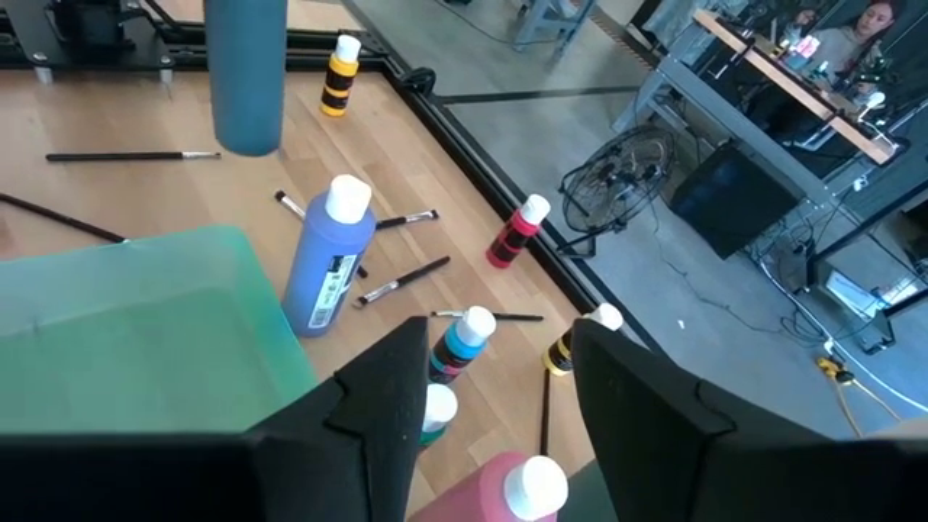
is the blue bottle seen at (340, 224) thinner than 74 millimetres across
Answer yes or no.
yes
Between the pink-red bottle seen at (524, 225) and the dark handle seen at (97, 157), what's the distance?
421 millimetres
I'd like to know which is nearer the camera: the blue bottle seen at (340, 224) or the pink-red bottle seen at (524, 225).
the blue bottle
